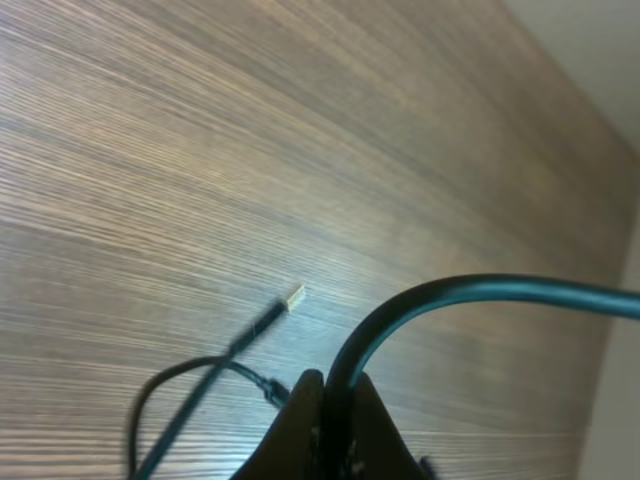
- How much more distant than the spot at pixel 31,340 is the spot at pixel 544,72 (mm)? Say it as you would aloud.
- Two hundred eighty-six millimetres
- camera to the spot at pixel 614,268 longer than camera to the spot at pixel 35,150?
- Yes
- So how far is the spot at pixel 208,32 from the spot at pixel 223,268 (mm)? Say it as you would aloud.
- One hundred seventy-six millimetres
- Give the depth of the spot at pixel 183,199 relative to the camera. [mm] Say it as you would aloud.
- Three hundred nineteen millimetres
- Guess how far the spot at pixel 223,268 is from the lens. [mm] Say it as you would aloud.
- Three hundred forty-one millimetres
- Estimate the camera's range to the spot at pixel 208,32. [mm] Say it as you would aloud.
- Three hundred eighteen millimetres
